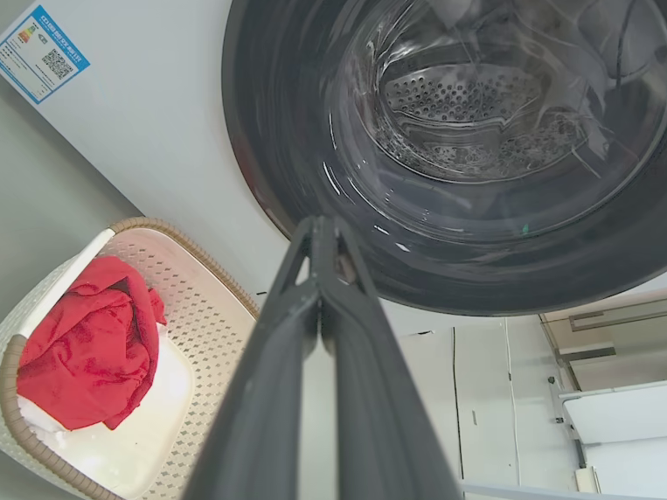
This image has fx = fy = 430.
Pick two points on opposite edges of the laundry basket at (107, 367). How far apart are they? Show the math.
Physical span ≈ 23.7 cm
Endpoints: (50, 481), (176, 230)
Span in pixels = √((176 - 50)² + (481 - 230)²) = 281 px
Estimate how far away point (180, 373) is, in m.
0.576
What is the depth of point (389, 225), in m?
0.494
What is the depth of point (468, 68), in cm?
41.8
